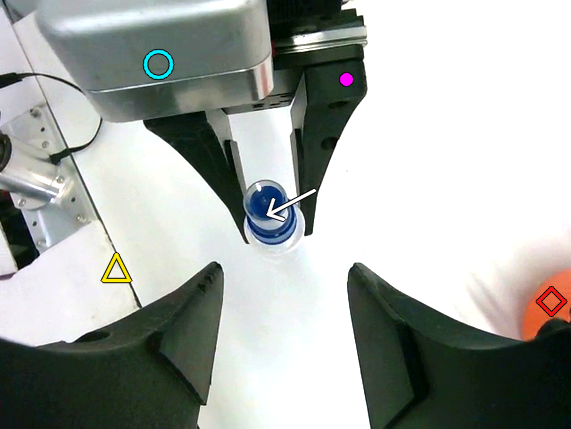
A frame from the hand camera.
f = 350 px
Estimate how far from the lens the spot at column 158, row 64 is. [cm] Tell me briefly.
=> About 6.7 cm from the camera.
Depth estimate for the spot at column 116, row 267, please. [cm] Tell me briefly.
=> Depth: 43.5 cm.
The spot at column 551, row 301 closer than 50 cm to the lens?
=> Yes
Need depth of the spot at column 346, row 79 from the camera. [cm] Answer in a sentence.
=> It's roughly 12.4 cm from the lens.
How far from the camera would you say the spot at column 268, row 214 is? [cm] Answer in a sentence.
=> I'd say 13.6 cm.
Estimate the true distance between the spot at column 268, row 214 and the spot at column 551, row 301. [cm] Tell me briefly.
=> Looks like 32.4 cm.
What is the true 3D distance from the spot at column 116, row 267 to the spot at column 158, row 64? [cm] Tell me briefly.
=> Best guess: 42.5 cm.
